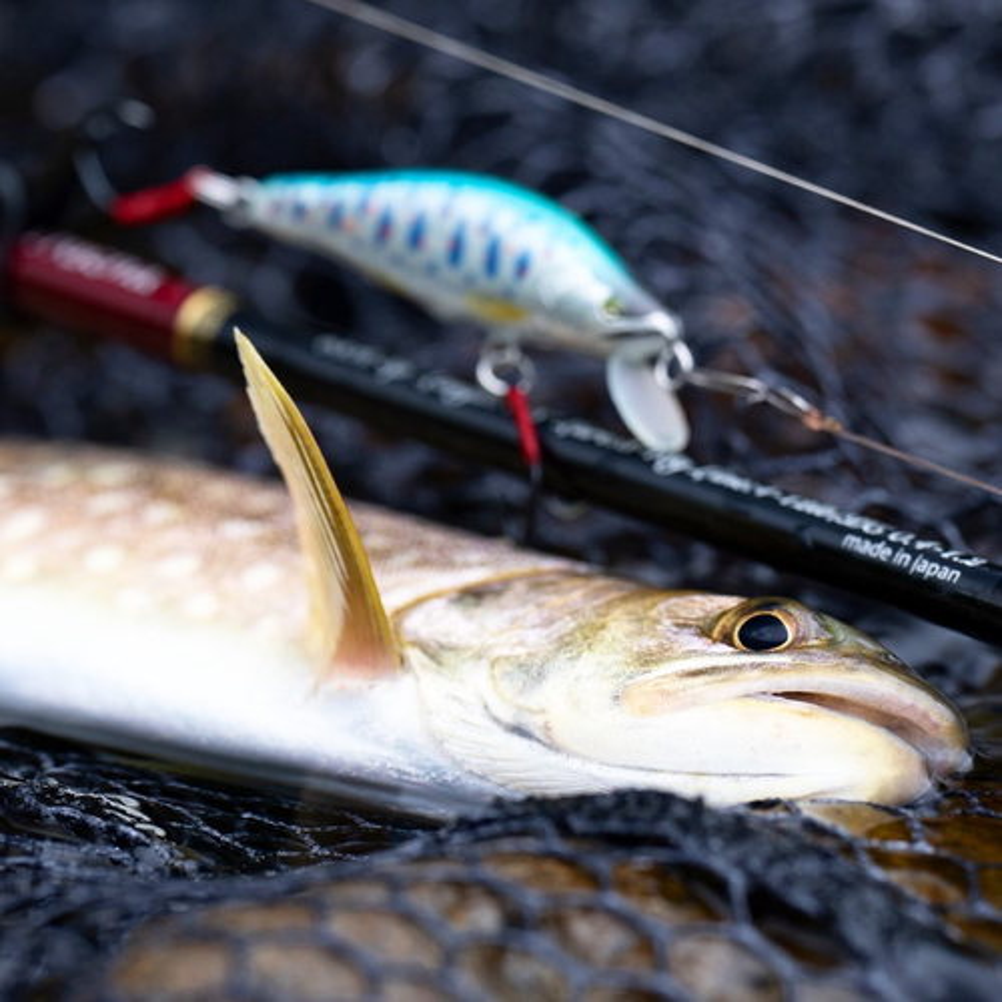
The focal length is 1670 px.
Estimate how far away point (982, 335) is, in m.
0.217
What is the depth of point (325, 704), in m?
0.160
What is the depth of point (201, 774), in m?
0.163
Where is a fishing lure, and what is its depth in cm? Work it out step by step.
Location: (473, 269)
Endpoints: (125, 197), (690, 361)
Span in the image = √((690 − 125)² + (361 − 197)²) = 588 px
Actual span ≈ 6.0 cm
Depth = focal length × actual span ÷ span in the image = 1670 × 6.0 ÷ 588 = 17.0 cm
